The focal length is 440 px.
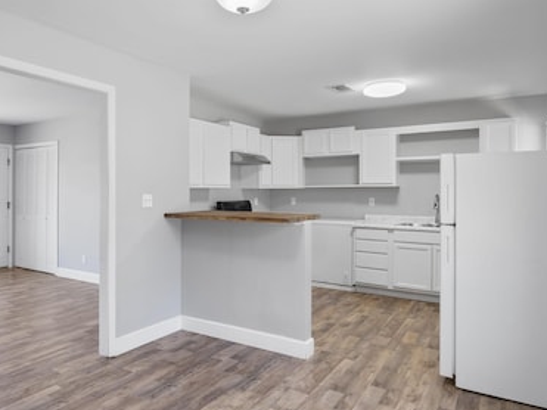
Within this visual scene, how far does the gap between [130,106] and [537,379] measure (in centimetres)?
332

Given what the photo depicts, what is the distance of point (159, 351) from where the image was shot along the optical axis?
3.51 m

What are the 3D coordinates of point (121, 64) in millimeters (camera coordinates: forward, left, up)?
(3415, 1230, 1136)

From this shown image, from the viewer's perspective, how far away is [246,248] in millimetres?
3727

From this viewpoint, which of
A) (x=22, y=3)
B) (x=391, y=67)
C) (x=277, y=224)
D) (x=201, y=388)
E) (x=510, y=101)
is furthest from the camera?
(x=510, y=101)

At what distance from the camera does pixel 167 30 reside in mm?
3038

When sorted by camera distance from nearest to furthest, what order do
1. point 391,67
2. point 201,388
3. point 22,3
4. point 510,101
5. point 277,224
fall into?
point 22,3 → point 201,388 → point 277,224 → point 391,67 → point 510,101

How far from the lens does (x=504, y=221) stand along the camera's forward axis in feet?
9.76

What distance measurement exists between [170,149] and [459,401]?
112 inches

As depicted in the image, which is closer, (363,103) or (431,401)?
(431,401)

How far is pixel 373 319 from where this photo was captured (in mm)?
4718

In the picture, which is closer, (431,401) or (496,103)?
(431,401)

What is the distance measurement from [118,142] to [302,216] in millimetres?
1551

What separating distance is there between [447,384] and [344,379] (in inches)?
26.4

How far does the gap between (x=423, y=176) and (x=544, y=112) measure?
1.46 metres

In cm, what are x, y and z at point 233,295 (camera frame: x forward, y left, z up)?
(381, 36, -77)

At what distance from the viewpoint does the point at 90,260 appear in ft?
20.1

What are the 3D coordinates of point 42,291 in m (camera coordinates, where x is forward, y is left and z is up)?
(5.42, 3.00, -1.12)

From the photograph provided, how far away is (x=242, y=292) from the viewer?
376 centimetres

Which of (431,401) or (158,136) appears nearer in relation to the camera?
(431,401)

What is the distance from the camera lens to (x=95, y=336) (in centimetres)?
378

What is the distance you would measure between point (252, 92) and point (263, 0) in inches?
110

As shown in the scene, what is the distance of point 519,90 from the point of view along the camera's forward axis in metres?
5.34
